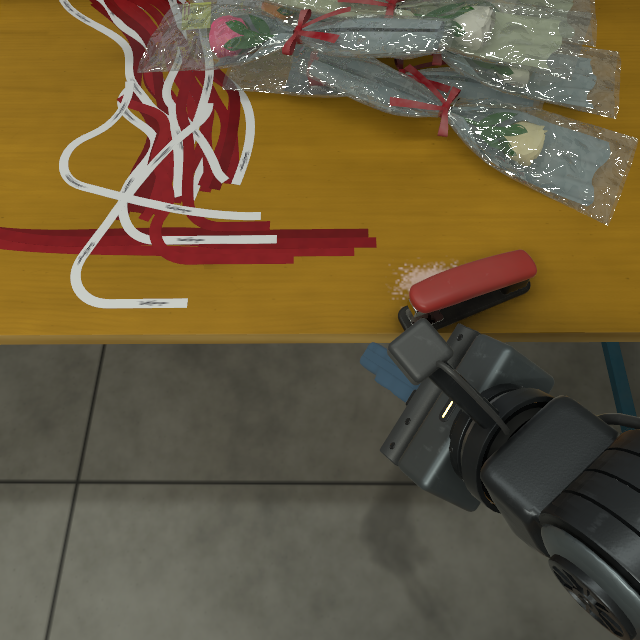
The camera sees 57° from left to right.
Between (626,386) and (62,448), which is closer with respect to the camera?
(626,386)

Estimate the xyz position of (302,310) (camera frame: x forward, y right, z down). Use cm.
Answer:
(63.9, -1.9, -1.0)

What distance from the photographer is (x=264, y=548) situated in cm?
123.5

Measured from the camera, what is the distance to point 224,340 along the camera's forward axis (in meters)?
0.643

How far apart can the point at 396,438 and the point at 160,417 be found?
1104mm

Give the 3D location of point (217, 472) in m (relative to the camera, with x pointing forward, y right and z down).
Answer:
(1.311, -0.228, 0.339)

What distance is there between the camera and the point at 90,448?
1.347 metres

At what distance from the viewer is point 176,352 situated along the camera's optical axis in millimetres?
1450

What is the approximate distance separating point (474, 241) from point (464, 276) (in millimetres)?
105

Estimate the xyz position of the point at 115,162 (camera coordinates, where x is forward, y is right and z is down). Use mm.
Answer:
(745, -258, -199)

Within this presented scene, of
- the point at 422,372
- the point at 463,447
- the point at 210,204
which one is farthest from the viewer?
the point at 210,204

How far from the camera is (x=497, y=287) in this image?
23.29 inches

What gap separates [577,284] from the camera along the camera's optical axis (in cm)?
64.2

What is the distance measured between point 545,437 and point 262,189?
1.677 feet

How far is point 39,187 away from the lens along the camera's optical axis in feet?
2.398

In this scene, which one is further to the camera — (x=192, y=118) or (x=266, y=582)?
(x=266, y=582)

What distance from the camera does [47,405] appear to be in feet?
4.586

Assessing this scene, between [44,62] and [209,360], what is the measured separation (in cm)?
76.8

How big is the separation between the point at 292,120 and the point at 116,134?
229 mm

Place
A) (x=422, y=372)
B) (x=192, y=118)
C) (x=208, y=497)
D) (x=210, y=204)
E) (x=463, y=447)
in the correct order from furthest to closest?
(x=208, y=497), (x=192, y=118), (x=210, y=204), (x=463, y=447), (x=422, y=372)

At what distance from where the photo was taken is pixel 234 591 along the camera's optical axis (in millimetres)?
1200

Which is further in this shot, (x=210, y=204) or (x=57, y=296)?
(x=210, y=204)

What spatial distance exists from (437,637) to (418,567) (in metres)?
0.129
